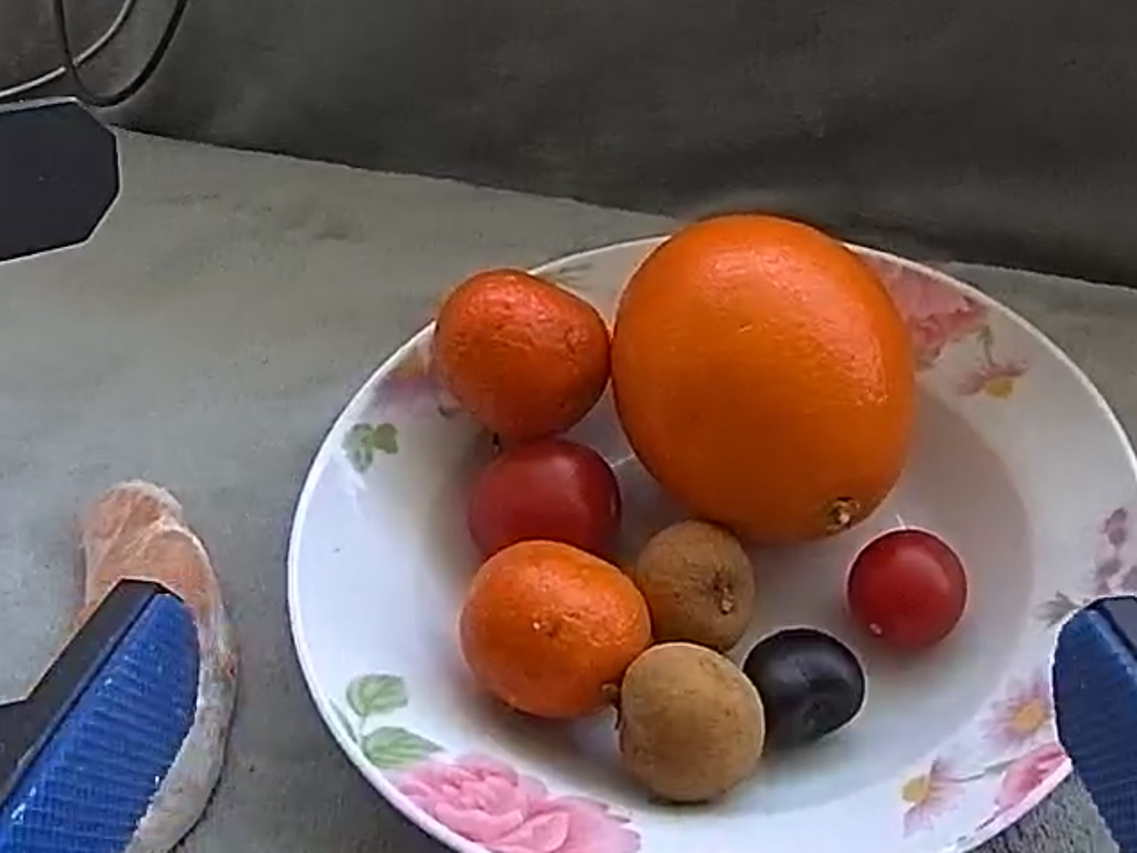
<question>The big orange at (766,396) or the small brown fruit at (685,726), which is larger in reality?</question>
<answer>the big orange</answer>
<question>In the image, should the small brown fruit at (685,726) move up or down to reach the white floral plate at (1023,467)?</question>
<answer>up</answer>
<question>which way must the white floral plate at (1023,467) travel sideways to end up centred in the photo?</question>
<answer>left</answer>
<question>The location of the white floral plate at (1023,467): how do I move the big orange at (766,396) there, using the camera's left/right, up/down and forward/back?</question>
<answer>2.4 inches right, then 0.8 inches down, then 0.8 inches forward</answer>
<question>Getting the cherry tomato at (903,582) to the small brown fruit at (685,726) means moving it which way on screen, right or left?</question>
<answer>left</answer>
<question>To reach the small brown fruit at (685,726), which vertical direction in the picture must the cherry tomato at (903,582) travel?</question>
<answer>down</answer>
